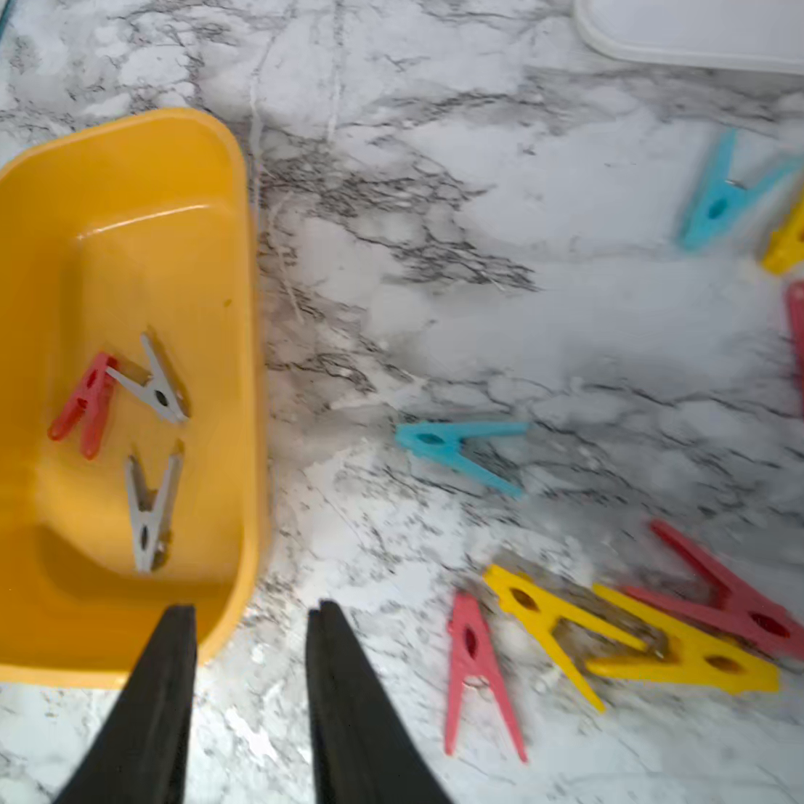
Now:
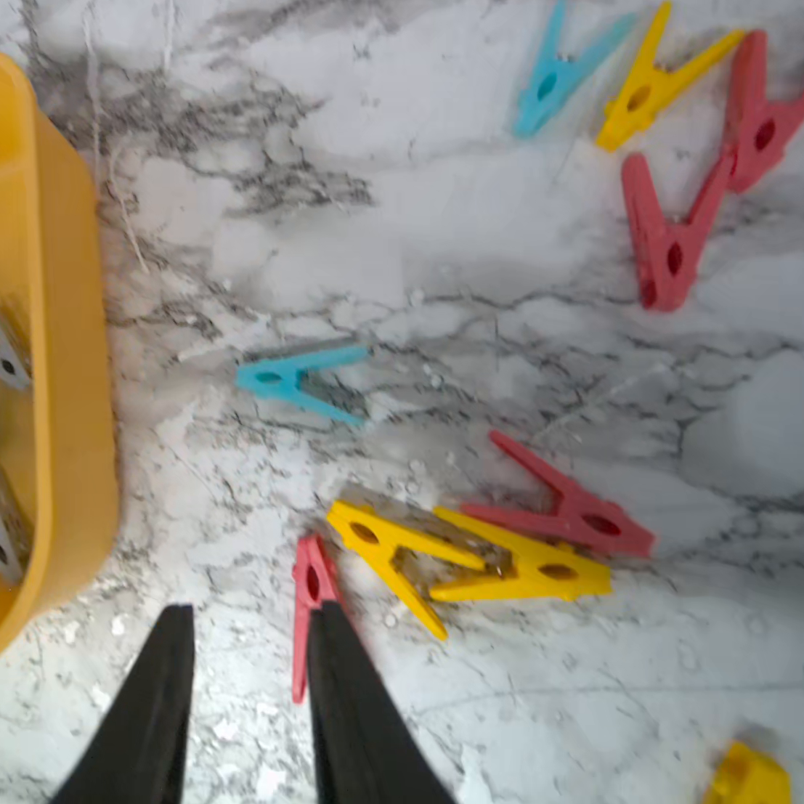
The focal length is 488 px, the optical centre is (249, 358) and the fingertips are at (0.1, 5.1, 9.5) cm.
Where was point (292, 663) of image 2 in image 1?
[439, 715]
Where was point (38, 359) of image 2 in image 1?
[246, 391]
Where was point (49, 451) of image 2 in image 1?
[255, 472]
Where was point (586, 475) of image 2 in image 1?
[747, 574]
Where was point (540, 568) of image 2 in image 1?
[706, 657]
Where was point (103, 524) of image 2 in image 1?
[263, 552]
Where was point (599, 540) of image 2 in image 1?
[766, 639]
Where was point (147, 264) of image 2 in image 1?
[303, 314]
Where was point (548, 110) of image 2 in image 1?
[717, 229]
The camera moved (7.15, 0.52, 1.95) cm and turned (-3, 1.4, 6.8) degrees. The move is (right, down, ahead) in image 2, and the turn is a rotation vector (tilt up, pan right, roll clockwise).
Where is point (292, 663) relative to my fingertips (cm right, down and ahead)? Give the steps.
Same point in image 1: (439, 715)
Lens distortion: small
With the camera's turn undone = (439, 715) rotated by (3, -1.4, -6.8) degrees = (457, 651)
Parallax in x = 457 - 292 = 165 px
Pixels from centre = 457 - 249 = 208 px
Depth = (focal length * move right - pixels from centre * move ahead) / parallax = (488 * 7.15 - 208 * 1.95) / 165 = (3489.2 - 405.6) / 165 = 3083.6 / 165 = 18.7 cm
Right of the camera: about 1.7 cm
Down from the camera: about 10.9 cm
From the fingertips = (right, down, depth) - fingertips = (1.7, 10.9, 18.7) - (0.1, 5.1, 9.5) = (1.6, 5.8, 9.2) cm
Between the fingers? no
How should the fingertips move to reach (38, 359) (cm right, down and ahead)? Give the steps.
Same point in image 1: (246, 391)
Lens distortion: small
With the camera's turn undone = (246, 391) rotated by (3, -1.4, -6.8) degrees = (237, 366)
Parallax in x = 237 - 38 = 199 px
Pixels from centre = 237 - 249 = -12 px
Depth = (focal length * move right - pixels from centre * move ahead) / parallax = (488 * 7.15 - (-12) * 1.95) / 199 = (3489.2 - (-23.4)) / 199 = 3512.6 / 199 = 17.7 cm
Right of the camera = (x - centre x) * depth / focal length = (38 - 249) * 17.7 / 488 = -7.7 cm
Down from the camera = (y - centre y) * depth / focal length = (359 - 358) * 17.7 / 488 = 0.0 cm
From the fingertips = (right, down, depth) - fingertips = (-7.7, 0.0, 17.7) - (0.1, 5.1, 9.5) = (-7.8, -5.1, 8.2) cm
Between the fingers? no
